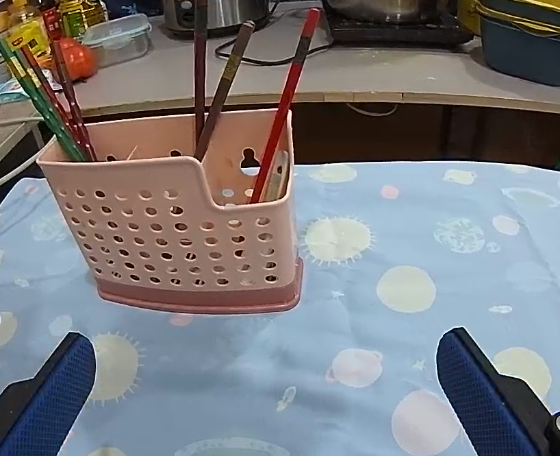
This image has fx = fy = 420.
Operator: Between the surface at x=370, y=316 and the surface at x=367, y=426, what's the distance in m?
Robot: The distance of the surface at x=370, y=316 from the surface at x=367, y=426 is about 0.094 m.
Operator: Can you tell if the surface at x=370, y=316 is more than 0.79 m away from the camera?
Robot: Nope
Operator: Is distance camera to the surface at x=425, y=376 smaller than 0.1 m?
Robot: Nope
